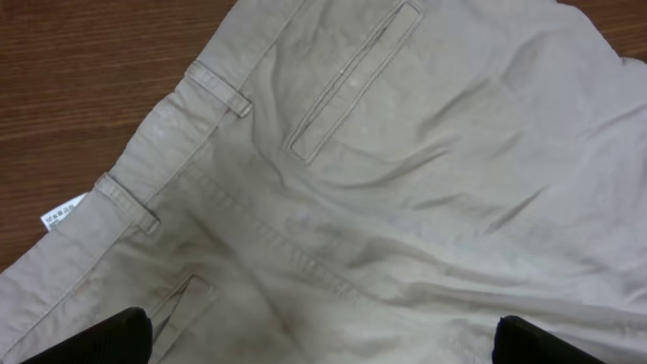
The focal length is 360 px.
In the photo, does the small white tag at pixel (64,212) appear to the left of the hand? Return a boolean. True
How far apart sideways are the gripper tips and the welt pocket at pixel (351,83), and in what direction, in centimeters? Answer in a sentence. In the left-right direction, the welt pocket at pixel (351,83) is displaced from the claw by 2.1 cm to the right.
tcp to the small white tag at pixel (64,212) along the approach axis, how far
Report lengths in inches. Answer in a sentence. Moving straight along its axis, the tool tip reaches the level of the small white tag at pixel (64,212) after 6.3 in.
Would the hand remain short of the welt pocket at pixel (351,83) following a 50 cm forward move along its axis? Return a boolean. False
